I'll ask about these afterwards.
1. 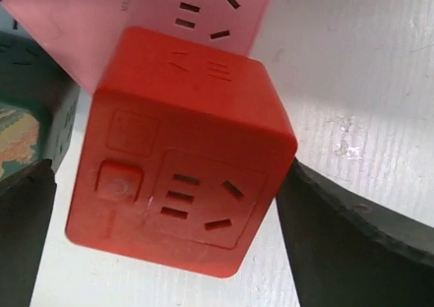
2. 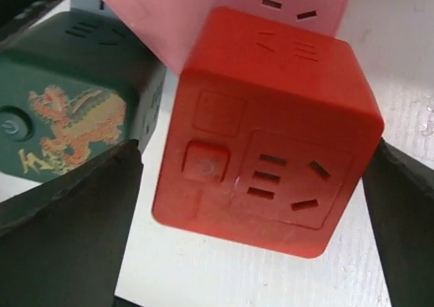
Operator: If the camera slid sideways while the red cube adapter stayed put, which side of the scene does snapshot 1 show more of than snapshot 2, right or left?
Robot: right
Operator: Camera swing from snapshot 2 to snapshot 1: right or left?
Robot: right
